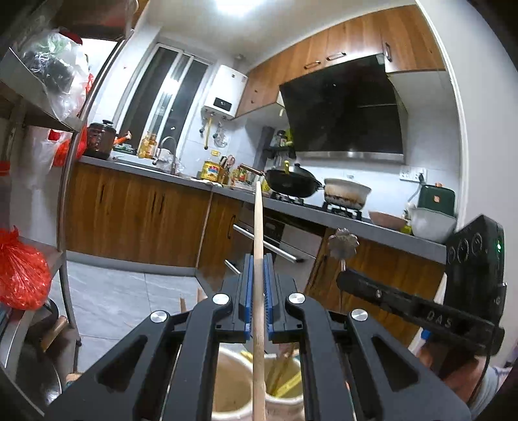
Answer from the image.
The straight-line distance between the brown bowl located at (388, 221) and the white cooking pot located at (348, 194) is 268 mm.
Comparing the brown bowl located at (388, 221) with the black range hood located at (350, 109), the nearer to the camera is the brown bowl.
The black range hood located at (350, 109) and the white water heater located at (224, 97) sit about 1302 mm from each other.
